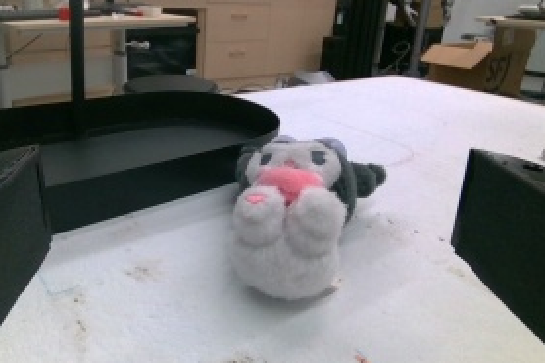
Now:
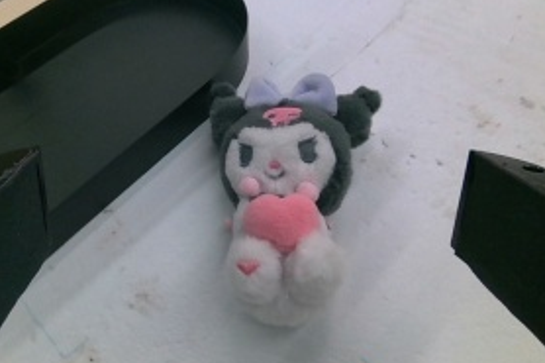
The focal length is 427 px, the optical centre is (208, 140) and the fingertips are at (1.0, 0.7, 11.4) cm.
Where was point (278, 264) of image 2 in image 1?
[283, 205]
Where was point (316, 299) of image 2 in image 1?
[316, 240]
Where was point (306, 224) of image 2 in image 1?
[313, 183]
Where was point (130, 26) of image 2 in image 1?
[181, 129]
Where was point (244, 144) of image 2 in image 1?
[265, 154]
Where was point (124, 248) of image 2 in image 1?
[135, 238]
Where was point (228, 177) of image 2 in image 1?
[247, 175]
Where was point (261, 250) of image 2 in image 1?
[269, 190]
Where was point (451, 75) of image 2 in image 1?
[452, 194]
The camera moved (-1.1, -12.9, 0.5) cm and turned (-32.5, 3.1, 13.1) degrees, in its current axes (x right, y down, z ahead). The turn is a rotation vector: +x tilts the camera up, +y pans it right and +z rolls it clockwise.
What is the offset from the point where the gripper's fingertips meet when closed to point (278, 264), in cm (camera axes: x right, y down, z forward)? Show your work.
In image 1: (283, 205)
Lens distortion: small
With the camera's turn undone = (283, 205) rotated by (32.5, -3.1, -13.1) degrees = (249, -65)
Shift in y = -65 - 264 = -329 px
Pixels from centre = -65 - 140 = -205 px
Depth = (focal length * move down - pixels from centre * move ahead) / shift = (427 * (-12.9) - (-205) * 0.5) / (-329) = (-5508.3 - (-102.5)) / (-329) = -5405.8 / (-329) = 16.4 cm
Right of the camera = (x - centre x) * depth / focal length = (278 - 208) * 16.4 / 427 = 2.7 cm
Down from the camera = (y - centre y) * depth / focal length = (264 - 140) * 16.4 / 427 = 4.8 cm
Offset = (right, down, depth) - fingertips = (2.7, 4.8, 16.4) - (1.0, 0.7, 11.4) = (1.7, 4.1, 5.0) cm
Is that point where the fingertips would close? no
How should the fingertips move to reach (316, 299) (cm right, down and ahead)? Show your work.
In image 1: (316, 240)
Lens distortion: small
With the camera's turn undone = (316, 240) rotated by (32.5, -3.1, -13.1) degrees = (287, -34)
Shift in y = -34 - 299 = -333 px
Pixels from centre = -34 - 140 = -174 px
Depth = (focal length * move down - pixels from centre * move ahead) / shift = (427 * (-12.9) - (-174) * 0.5) / (-333) = (-5508.3 - (-87)) / (-333) = -5421.3 / (-333) = 16.3 cm
Right of the camera = (x - centre x) * depth / focal length = (316 - 208) * 16.3 / 427 = 4.1 cm
Down from the camera = (y - centre y) * depth / focal length = (299 - 140) * 16.3 / 427 = 6.1 cm
Offset = (right, down, depth) - fingertips = (4.1, 6.1, 16.3) - (1.0, 0.7, 11.4) = (3.1, 5.4, 4.9) cm
Is that point where the fingertips would close? no
